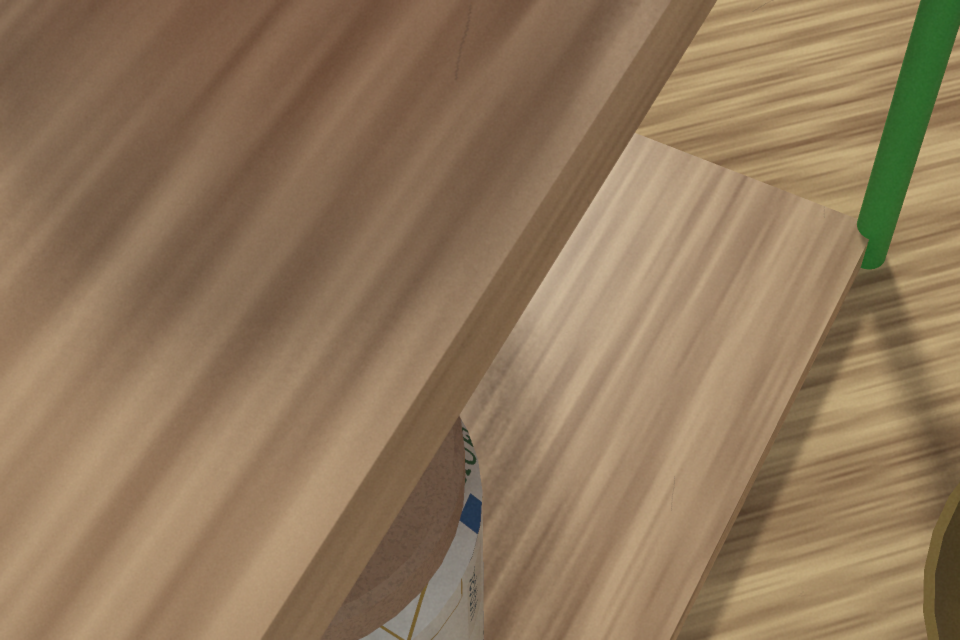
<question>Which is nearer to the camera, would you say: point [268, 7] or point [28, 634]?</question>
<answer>point [28, 634]</answer>
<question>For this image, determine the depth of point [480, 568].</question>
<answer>~15 in</answer>
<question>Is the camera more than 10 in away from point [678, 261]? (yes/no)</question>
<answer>yes</answer>
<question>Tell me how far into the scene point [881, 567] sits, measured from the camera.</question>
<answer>~20 in</answer>
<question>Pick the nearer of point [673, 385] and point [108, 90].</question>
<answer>point [108, 90]</answer>
